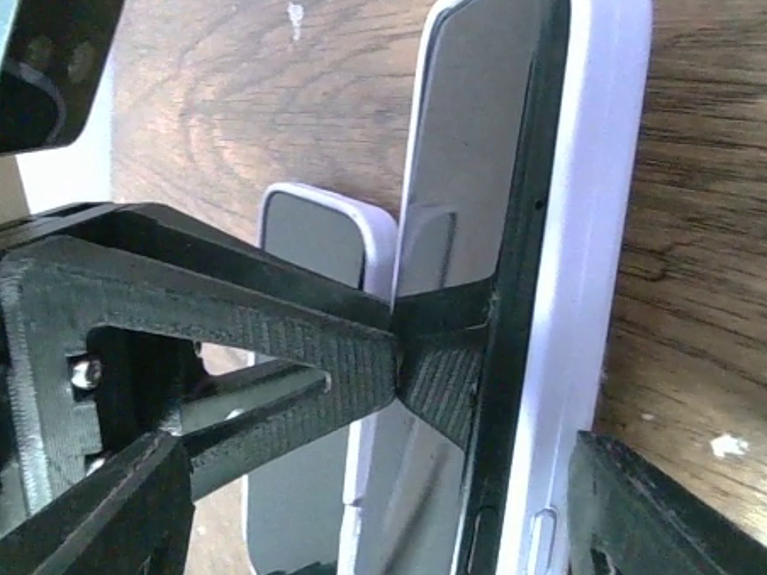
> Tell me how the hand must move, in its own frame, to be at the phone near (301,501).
Left: 1.0 inches, down: 3.9 inches, forward: 3.4 inches.
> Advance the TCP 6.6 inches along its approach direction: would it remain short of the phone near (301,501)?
No.
